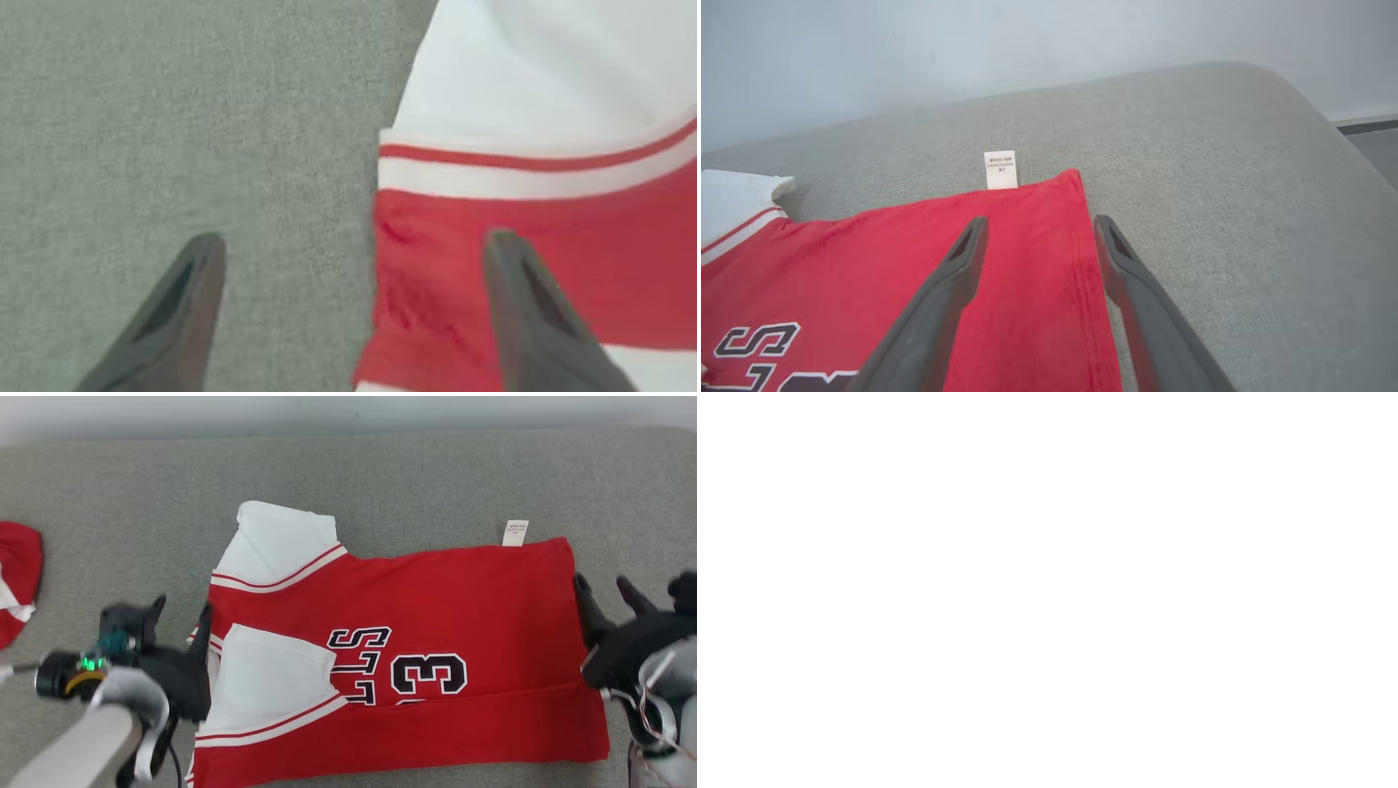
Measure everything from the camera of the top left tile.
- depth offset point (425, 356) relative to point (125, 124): -5.5 centimetres
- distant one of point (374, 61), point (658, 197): point (374, 61)
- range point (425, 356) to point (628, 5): 13.6 centimetres
